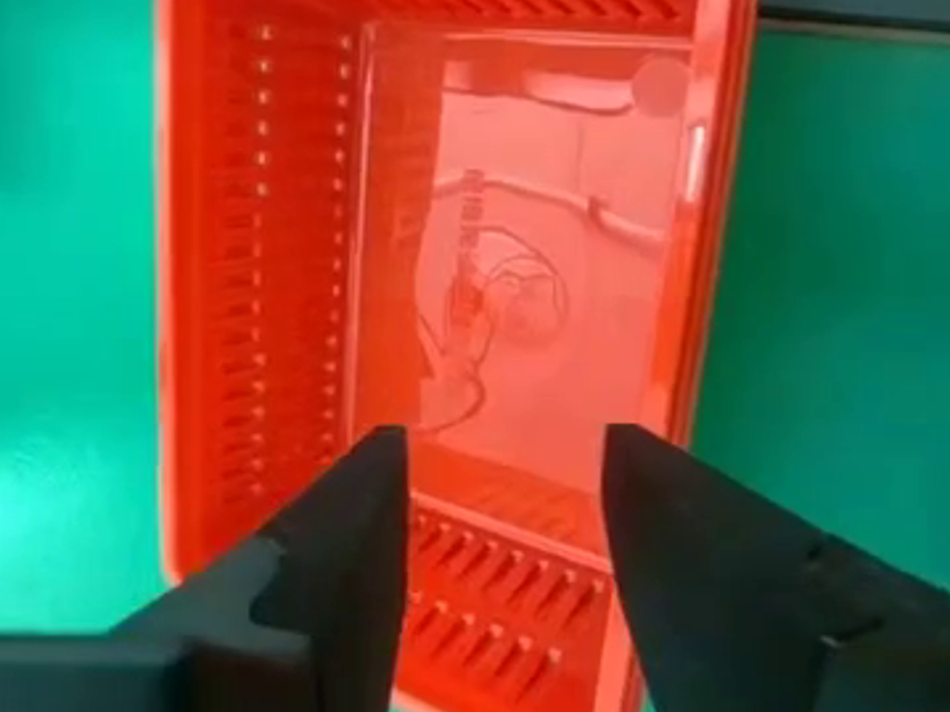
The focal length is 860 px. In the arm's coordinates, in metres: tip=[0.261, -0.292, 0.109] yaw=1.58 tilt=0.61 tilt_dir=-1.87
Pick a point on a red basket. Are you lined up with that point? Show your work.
Red basket: at (456, 70)
Going straight down, the gripper lands at: (725, 325)
Offset right in the picture ~ -0.063 m
Offset up in the picture ~ 0.059 m
Picture right, in the arm's axes = (cos(yaw), sin(yaw)) = (cos(1.58), sin(1.58)) = (-0.009, 1.000)
Picture up, in the arm's axes = (-sin(yaw), cos(yaw)) = (-1.000, -0.009)
Move = offset right * picture right + offset up * picture up = -0.063 * (-0.009, 1.000) + 0.059 * (-1.000, -0.009) = (-0.058, -0.064) m
Goal = tip + move = (0.261, -0.292) + (-0.058, -0.064) = (0.203, -0.356) m
Distance to move = sqrt((-0.058)**2 + (-0.064)**2) = 0.086 m
Lined up (within 0.02 m)? 0.086 >= 0.02, so no
